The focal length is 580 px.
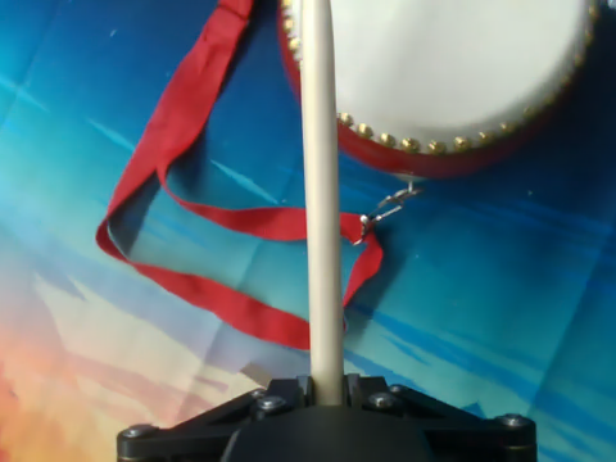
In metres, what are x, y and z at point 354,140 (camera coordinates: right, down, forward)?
(0.026, -0.050, 0.319)

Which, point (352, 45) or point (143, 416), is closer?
point (352, 45)

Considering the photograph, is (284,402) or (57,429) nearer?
(284,402)

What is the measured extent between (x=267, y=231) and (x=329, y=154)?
26.2 cm

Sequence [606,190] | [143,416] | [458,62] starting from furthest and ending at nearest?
1. [143,416]
2. [606,190]
3. [458,62]

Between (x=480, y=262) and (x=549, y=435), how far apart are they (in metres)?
0.127

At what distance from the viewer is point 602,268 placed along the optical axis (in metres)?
0.387

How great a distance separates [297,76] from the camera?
32.1 centimetres

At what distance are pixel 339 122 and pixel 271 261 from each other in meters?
0.140

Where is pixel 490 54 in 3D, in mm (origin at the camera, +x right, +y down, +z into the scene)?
(92, -89, 289)

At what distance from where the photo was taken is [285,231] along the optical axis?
0.411 meters

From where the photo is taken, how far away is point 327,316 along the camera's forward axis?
15.6cm

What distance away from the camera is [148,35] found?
42.6cm

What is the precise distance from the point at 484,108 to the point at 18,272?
348mm

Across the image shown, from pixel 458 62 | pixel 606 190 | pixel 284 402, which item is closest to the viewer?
pixel 284 402

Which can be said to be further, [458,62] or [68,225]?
[68,225]

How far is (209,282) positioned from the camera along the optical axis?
41.8 cm

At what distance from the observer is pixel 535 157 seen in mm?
393

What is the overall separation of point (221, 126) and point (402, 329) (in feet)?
0.634

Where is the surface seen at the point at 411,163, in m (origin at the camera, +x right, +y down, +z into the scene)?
(0.057, -0.037, 0.319)

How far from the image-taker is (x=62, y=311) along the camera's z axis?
434mm

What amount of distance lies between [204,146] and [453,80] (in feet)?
0.649

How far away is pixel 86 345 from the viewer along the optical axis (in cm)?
43.2
